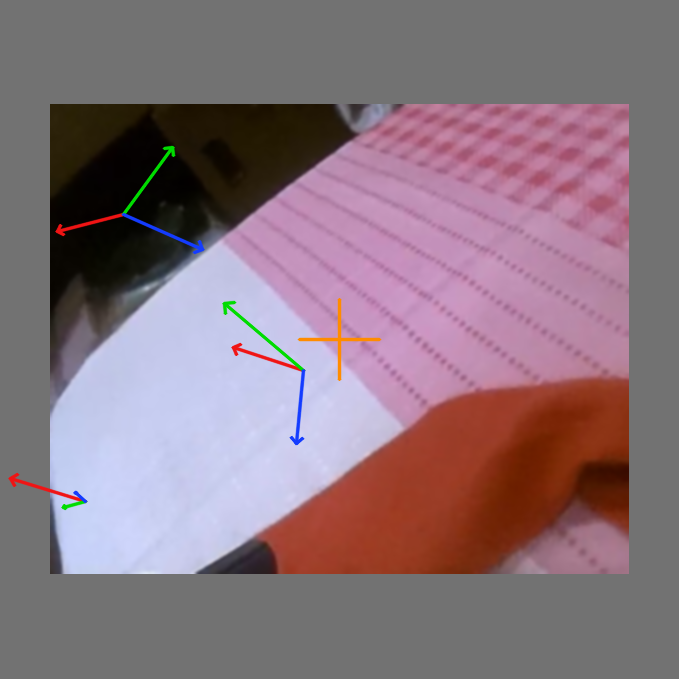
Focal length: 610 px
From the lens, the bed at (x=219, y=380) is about 36 centimetres away.
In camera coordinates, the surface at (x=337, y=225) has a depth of 41 centimetres.
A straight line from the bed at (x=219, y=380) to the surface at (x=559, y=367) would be 20 centimetres long.
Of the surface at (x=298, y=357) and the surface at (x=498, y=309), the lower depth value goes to the surface at (x=498, y=309).
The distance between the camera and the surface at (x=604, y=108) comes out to 36 centimetres.
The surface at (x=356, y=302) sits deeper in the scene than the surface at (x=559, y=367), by 10 centimetres.
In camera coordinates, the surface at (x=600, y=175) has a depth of 31 centimetres.
